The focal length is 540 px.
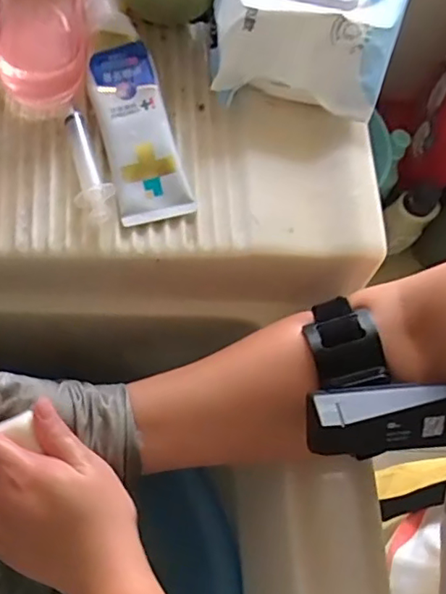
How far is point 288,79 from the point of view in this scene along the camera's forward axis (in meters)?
0.399

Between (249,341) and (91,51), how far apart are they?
217mm

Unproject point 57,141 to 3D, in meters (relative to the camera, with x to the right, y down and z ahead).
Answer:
(-0.114, -0.098, 0.371)

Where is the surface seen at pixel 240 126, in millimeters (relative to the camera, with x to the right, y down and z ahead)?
(5, -108, 410)

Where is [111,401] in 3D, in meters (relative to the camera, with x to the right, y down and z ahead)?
(-0.072, 0.068, 0.328)

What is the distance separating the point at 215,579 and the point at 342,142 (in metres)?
0.339

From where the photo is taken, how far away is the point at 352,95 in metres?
0.406

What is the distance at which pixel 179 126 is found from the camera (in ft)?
1.313

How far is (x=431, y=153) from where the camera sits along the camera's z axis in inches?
58.89

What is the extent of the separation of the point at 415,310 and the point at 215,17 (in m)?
0.232

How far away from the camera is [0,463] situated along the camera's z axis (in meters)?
0.274

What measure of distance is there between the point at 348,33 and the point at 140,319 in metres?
0.220

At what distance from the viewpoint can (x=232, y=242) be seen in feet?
1.199

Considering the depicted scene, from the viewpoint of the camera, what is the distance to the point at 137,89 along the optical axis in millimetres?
389

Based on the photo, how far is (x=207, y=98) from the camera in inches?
16.17

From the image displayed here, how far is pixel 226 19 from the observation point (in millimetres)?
394

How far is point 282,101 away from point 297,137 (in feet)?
0.091
